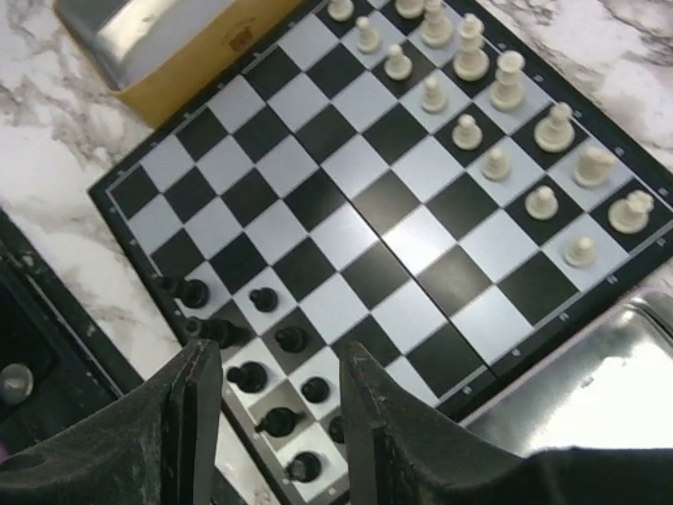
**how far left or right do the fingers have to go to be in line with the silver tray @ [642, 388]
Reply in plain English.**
Maybe 7.4 inches right.

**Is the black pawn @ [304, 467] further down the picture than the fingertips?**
Yes.

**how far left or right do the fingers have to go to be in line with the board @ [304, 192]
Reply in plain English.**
Maybe 0.4 inches right.

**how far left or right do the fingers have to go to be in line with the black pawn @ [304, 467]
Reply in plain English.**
Maybe 0.4 inches right.

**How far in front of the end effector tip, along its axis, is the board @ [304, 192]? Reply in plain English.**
Approx. 7.7 inches.

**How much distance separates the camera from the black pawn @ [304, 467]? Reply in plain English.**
12.6 inches or so.

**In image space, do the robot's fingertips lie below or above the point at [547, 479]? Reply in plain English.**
In the image, the robot's fingertips are above the point at [547, 479].

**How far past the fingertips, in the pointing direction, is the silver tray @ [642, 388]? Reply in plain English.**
2.6 inches along the approach axis.

